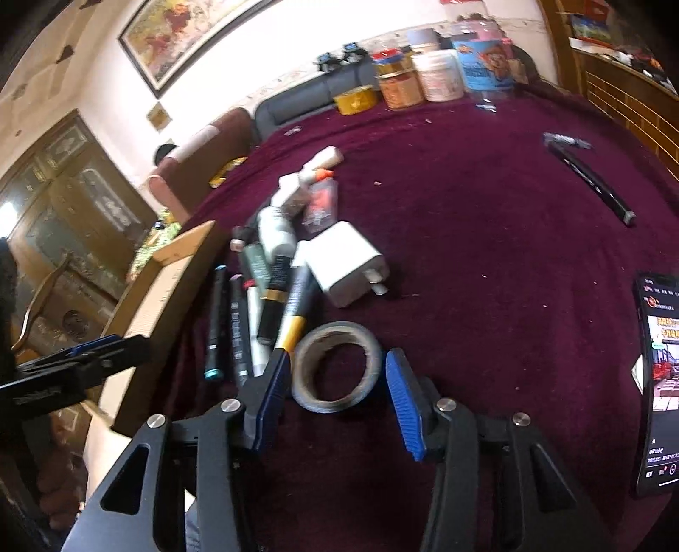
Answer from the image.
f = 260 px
<question>When you look at this picture and think about how far things are from the camera, which would you say is nearer, the spot at (258,289) or the yellow pen at pixel (292,329)?</question>
<answer>the yellow pen at pixel (292,329)</answer>
<question>How far away from the viewer does the counter at pixel (488,238) sit, in centimeters? No need to be exact.</question>
<answer>17 cm</answer>
<question>In this picture, how far from the camera is the spot at (267,147), in centimeters? No need to be exact.</question>
<answer>64 cm</answer>
<question>Is it the case that the spot at (548,390) is closer to the camera than the spot at (422,265)? Yes or no?</question>
<answer>yes</answer>
<question>Taking depth into account, what's the distance between the yellow pen at pixel (292,329) and the counter at pixel (488,238), in centimeters? No need to be exact.</question>
<answer>16 cm</answer>
<question>How far is the spot at (212,133) away from the spot at (267,147), in centimeters? No need to be exact.</question>
<answer>116 cm</answer>
<question>For the log: distance between the spot at (239,152) and the spot at (534,291), in centimeters? No need to be exact.</question>
<answer>193 cm</answer>
